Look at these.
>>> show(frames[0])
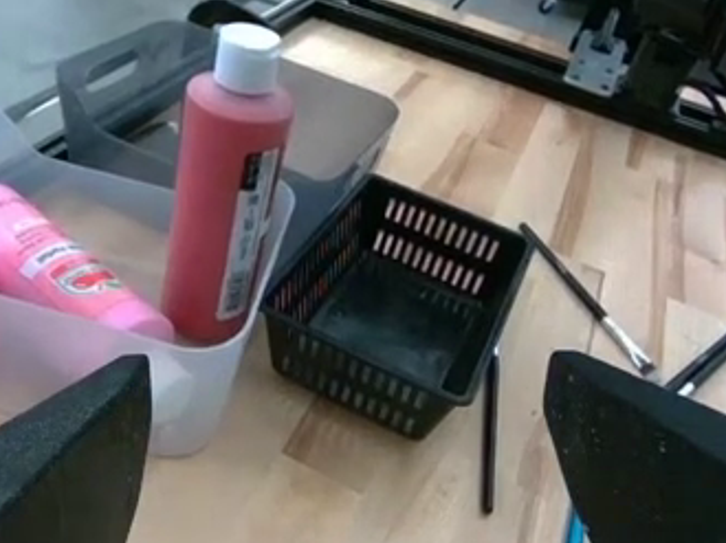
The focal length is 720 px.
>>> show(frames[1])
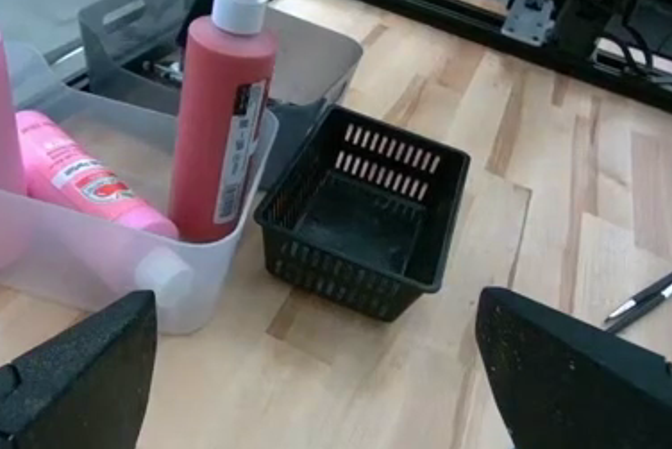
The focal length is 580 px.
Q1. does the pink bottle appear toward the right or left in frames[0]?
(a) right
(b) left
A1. b

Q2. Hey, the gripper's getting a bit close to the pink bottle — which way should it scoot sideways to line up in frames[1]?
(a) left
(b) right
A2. a

